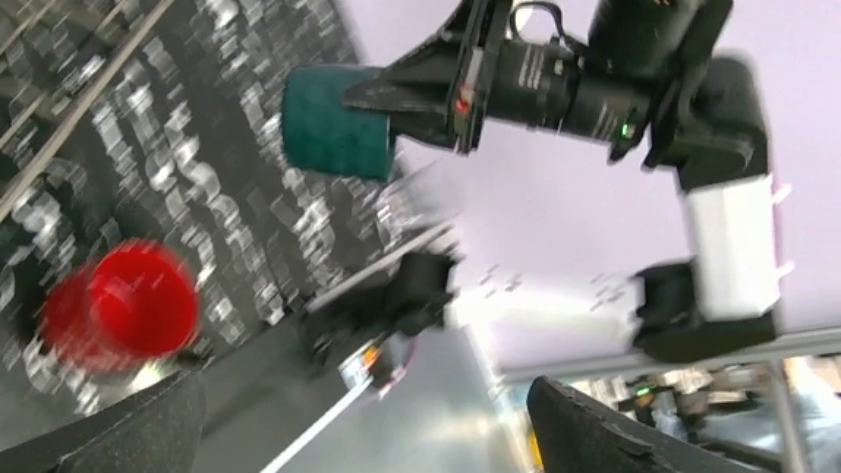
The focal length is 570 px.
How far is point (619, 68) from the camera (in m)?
0.355
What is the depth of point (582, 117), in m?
0.385
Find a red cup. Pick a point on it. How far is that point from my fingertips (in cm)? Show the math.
Where the fingertips would meet: pixel (367, 379), depth ≈ 14.9 cm
Red cup: pixel (126, 311), depth ≈ 48.0 cm
Ahead = object depth − fingertip depth = 48.0 − 14.9 = 33.1 cm
Right of the fingertips ≈ -20.7 cm
Down from the fingertips ≈ -1.5 cm
Straight-line distance = √(ahead² + right² + down²) = √(33.1² + (-20.7)² + (-1.5)²) = 39.1 cm
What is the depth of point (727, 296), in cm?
45.8
